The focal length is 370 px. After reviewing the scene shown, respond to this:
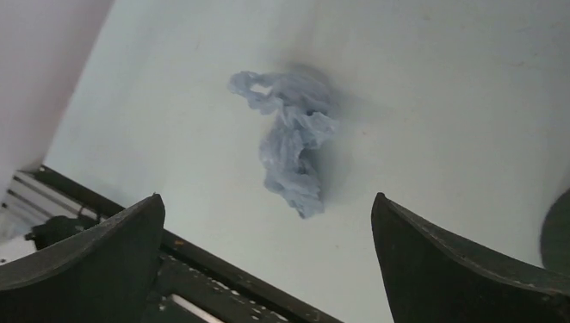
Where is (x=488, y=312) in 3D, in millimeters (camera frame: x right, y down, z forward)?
(40, 29, 73)

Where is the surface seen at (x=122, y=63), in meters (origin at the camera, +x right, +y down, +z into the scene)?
(-0.316, -0.191, 0.708)

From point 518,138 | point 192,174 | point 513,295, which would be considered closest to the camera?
point 513,295

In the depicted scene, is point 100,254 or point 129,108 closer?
point 100,254

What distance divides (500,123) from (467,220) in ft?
0.427

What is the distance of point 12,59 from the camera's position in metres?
0.666

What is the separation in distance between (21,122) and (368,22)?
685 mm

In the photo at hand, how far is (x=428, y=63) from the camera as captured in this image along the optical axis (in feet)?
1.725

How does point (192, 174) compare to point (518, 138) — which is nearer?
point (518, 138)

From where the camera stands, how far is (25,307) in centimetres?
6.4

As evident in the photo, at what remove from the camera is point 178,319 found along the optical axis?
0.556m

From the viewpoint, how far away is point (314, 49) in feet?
1.918

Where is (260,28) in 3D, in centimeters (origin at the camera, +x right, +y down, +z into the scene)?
(-4.2, -22.3, 62.5)

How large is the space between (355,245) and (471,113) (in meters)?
0.232

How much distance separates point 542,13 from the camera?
1.622 ft

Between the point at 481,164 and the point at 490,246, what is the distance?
102mm

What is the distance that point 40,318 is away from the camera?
68mm

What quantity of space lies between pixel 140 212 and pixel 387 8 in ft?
1.779

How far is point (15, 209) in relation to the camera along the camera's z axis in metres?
0.719

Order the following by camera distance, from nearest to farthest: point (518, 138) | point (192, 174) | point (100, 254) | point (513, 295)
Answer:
point (513, 295) < point (100, 254) < point (518, 138) < point (192, 174)

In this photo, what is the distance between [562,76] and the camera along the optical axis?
0.471 m

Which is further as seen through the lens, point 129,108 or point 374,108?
point 129,108

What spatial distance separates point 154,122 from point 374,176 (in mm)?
393
